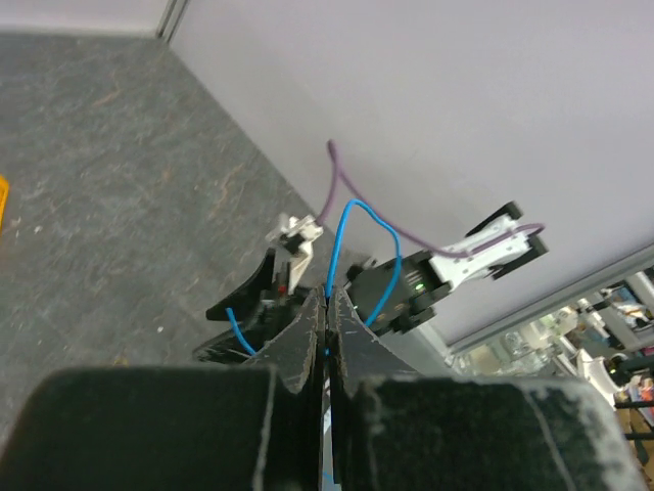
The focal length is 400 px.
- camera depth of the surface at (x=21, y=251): 19.3 in.
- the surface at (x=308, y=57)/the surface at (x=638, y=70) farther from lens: The surface at (x=308, y=57).
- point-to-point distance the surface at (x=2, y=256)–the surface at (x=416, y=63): 27.8 in.
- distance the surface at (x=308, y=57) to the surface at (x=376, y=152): 9.5 in.
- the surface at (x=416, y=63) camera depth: 29.2 in.
